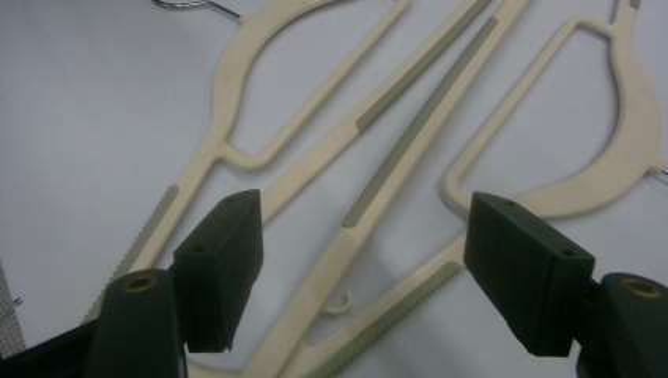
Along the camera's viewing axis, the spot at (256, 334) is 5.2 inches out.
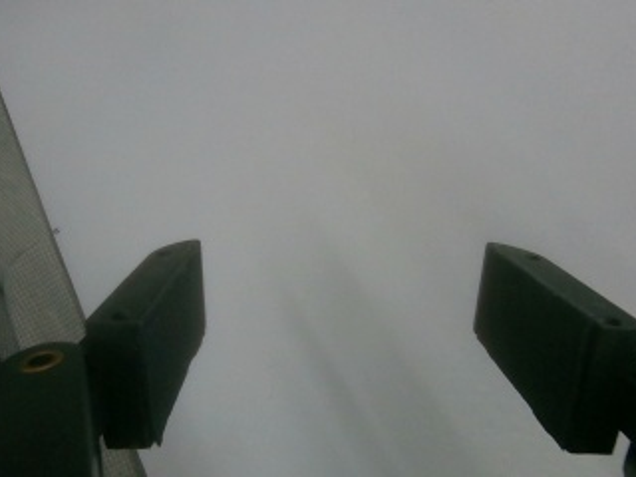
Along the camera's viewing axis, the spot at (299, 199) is 8.3 inches out.
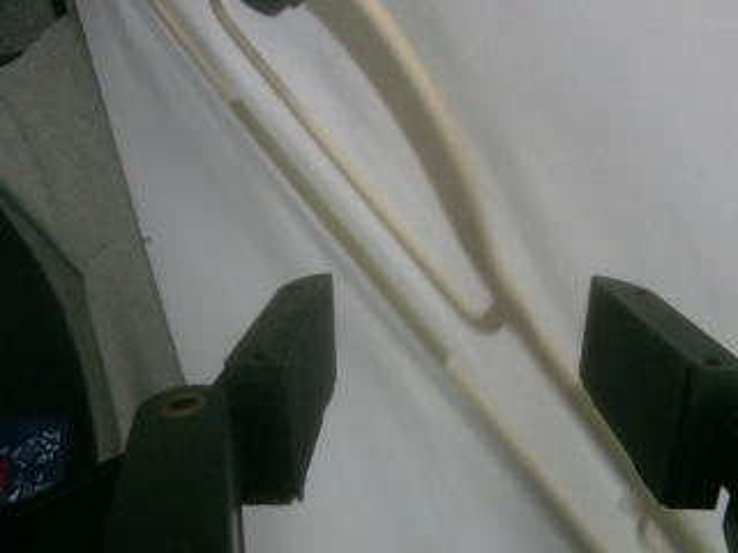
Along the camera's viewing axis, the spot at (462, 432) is 8.0 inches out.
